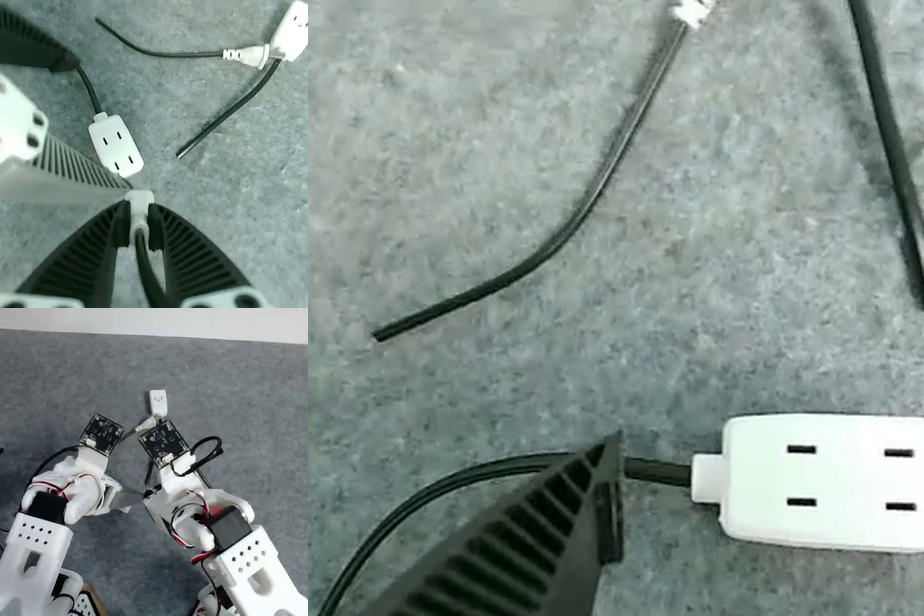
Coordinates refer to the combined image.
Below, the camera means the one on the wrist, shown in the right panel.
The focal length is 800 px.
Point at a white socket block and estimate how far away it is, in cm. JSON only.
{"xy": [830, 480], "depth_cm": 18.1}
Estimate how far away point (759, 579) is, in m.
0.20
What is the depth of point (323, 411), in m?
0.23
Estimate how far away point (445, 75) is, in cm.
24.0
